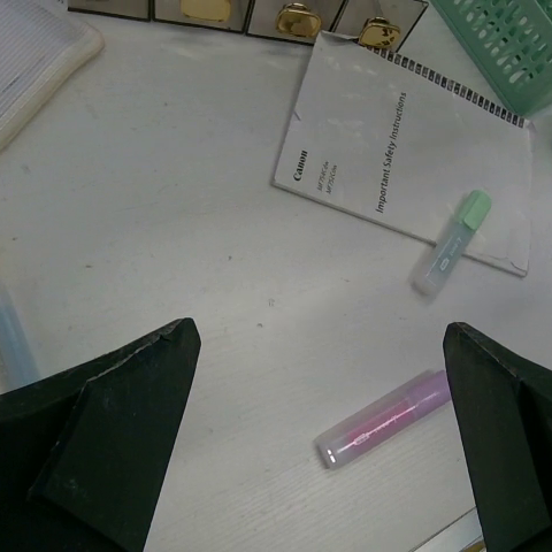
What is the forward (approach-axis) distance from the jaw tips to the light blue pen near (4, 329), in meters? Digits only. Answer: 0.063
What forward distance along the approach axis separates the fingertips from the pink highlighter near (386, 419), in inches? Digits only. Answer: 1.9
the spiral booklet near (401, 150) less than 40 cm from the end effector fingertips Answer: Yes.
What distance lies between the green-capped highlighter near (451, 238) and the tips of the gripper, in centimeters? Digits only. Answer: 27.7
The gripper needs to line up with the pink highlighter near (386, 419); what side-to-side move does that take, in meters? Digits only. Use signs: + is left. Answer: -0.043
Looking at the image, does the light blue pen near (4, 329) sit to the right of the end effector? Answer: No.
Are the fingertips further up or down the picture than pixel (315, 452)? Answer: Up.
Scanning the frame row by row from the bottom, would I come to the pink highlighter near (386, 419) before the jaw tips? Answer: Yes.
